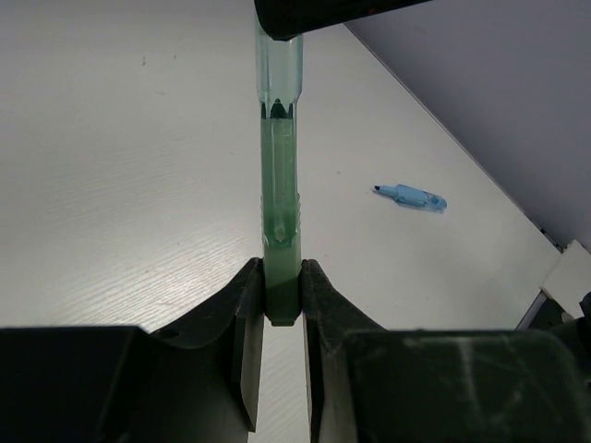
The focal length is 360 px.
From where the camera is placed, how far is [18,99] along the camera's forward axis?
327 mm

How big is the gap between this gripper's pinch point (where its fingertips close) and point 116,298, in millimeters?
181

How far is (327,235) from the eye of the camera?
1.282 ft

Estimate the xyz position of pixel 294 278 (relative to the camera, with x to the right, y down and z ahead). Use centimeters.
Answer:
(-0.1, 1.7, 12.2)

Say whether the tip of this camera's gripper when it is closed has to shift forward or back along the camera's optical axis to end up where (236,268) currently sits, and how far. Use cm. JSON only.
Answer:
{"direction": "forward", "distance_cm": 17.6}

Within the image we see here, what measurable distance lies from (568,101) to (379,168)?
0.338 m

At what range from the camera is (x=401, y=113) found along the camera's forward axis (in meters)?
0.613

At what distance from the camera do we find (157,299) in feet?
0.923

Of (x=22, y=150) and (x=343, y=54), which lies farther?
(x=343, y=54)

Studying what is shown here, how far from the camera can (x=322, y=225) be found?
1.300 feet

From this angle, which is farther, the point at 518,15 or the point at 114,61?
the point at 518,15

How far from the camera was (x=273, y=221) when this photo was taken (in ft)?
0.376

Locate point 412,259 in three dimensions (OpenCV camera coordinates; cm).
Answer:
(13.4, 3.9, 42.5)

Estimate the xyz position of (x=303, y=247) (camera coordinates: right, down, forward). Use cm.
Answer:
(0.5, 2.2, 37.7)

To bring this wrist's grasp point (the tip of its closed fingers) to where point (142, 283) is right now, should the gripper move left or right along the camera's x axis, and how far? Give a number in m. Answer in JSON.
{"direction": "left", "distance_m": 0.116}

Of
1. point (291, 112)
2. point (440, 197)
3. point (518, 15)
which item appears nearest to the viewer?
point (291, 112)

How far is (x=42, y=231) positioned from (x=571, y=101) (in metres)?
0.712

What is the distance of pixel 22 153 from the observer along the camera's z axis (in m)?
0.300

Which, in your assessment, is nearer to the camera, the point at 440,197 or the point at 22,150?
the point at 22,150

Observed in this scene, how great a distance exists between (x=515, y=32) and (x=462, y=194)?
285 millimetres

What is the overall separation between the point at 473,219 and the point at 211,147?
1.257 ft

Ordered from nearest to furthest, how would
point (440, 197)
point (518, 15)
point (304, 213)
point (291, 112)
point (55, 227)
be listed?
point (291, 112)
point (55, 227)
point (304, 213)
point (440, 197)
point (518, 15)

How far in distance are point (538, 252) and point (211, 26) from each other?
1.962ft

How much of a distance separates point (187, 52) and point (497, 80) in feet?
1.681

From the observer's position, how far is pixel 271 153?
4.24 inches

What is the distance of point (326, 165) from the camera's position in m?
0.455

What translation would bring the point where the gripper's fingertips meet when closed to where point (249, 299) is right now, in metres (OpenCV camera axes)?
(-0.008, 0.004, -0.049)
